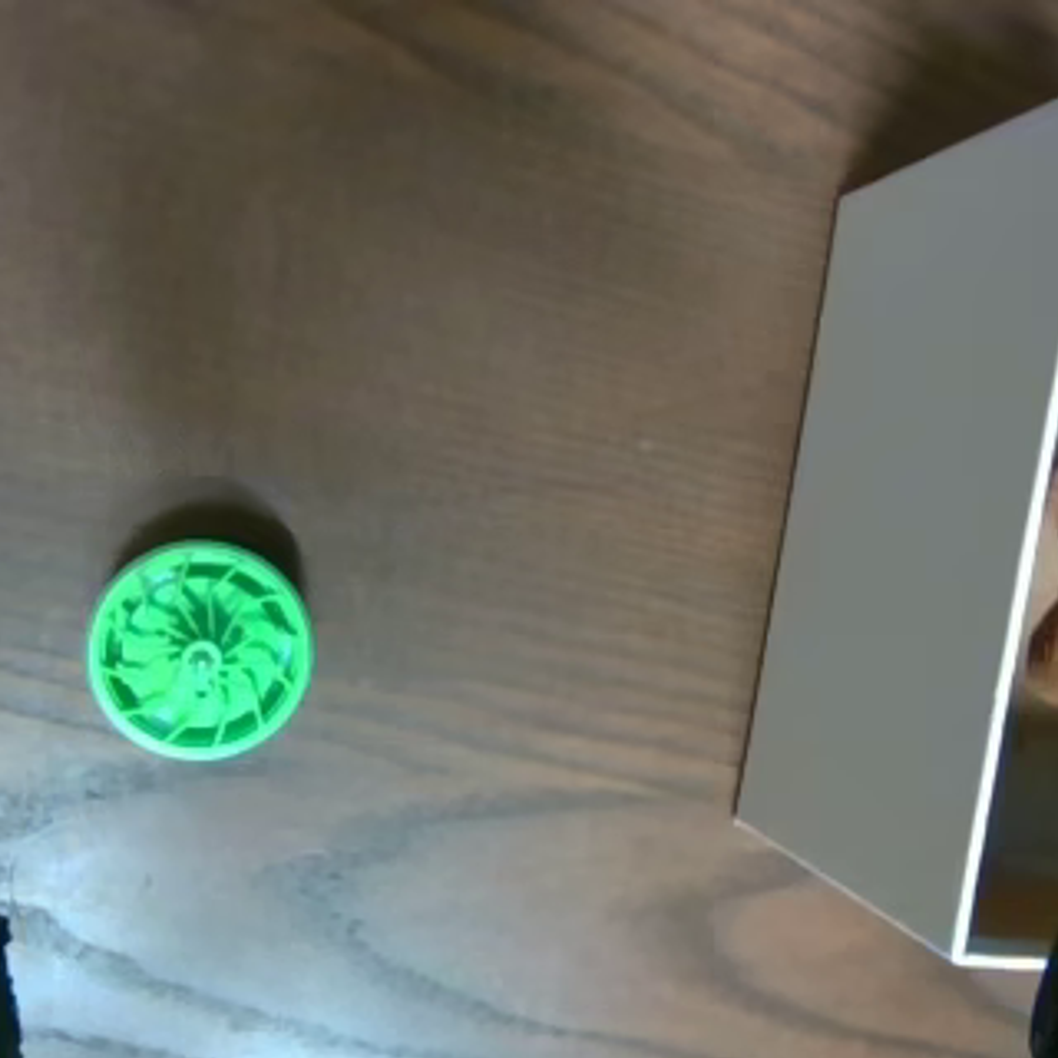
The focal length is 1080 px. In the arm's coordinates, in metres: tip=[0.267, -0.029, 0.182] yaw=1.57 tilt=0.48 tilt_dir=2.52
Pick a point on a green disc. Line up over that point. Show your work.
Green disc: pixel (196, 649)
Where the gripper would land: (300, 687)
Error right in the image ≈ -0.024 m
Error up in the image ≈ 0.010 m
Image right, in the arm's axes = (cos(yaw), sin(yaw)) = (cos(1.57), sin(1.57)) = (0.001, 1.000)
Image up, in the arm's axes = (-sin(yaw), cos(yaw)) = (-1.000, 0.001)
Move = error right · image right + error up · image up = -0.024 · (0.001, 1.000) + 0.010 · (-1.000, 0.001) = (-0.010, -0.024) m
New position = tip + move = (0.267, -0.029) + (-0.010, -0.024) = (0.257, -0.053) m
Distance to move = √((-0.010)² + (-0.024)²) = 0.026 m
Lined up before the move (within 0.02 m)? 0.026 ≥ 0.02, so no
